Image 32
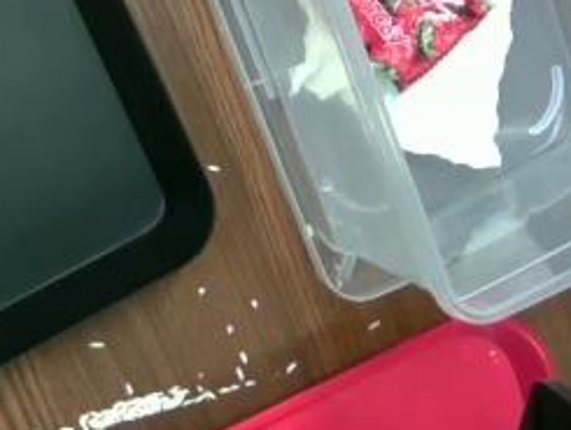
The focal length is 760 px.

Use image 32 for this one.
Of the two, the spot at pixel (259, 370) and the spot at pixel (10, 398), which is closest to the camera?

the spot at pixel (10, 398)

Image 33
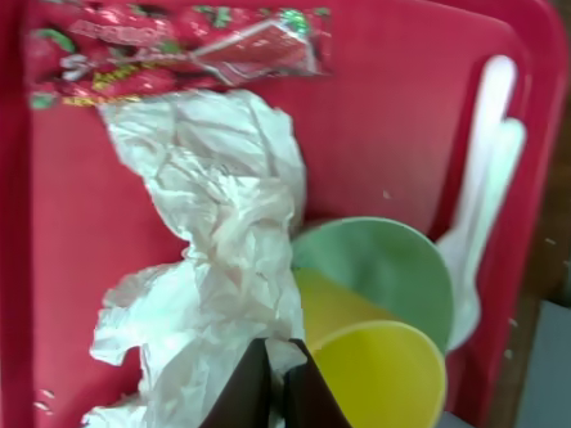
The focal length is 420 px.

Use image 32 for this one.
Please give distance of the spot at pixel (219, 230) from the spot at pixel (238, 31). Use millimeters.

roughly 92 mm

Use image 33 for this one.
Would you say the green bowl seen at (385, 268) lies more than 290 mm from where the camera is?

no

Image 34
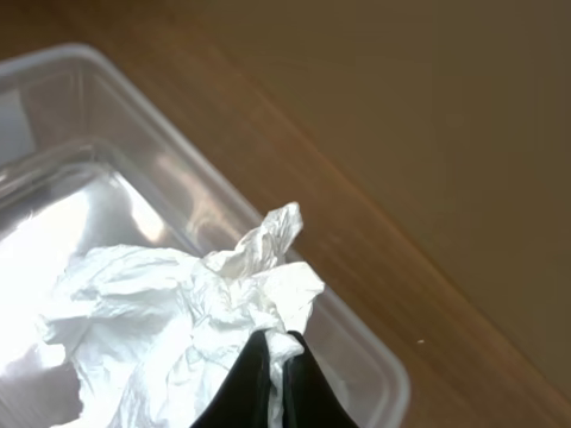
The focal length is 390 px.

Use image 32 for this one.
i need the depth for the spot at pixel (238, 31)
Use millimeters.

roughly 346 mm

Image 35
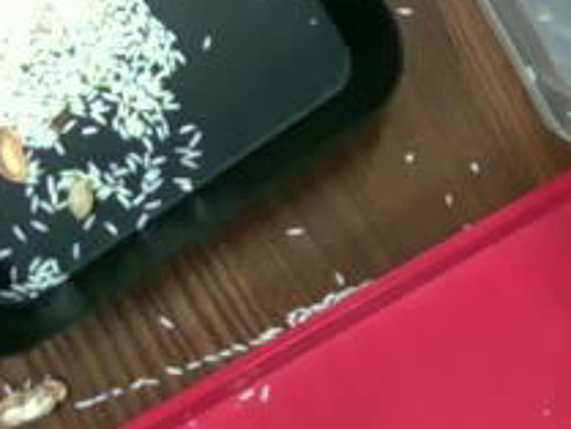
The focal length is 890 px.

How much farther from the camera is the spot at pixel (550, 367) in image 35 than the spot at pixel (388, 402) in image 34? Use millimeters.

129 mm

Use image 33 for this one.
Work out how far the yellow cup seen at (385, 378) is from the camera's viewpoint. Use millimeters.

roughly 186 mm

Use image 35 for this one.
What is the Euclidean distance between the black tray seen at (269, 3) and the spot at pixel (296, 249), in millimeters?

roughly 95 mm

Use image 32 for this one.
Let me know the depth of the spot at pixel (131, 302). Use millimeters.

roughly 341 mm

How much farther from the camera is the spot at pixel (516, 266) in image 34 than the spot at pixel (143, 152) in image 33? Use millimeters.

181 mm

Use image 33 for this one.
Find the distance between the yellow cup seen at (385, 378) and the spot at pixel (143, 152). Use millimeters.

roughly 146 mm

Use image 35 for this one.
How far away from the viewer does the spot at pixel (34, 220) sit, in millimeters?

roughly 333 mm

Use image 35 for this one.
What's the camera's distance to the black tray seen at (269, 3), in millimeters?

roughly 335 mm

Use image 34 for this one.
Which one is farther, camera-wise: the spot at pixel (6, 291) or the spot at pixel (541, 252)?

the spot at pixel (541, 252)

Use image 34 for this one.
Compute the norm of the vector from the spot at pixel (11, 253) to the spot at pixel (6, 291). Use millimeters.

roughly 27 mm

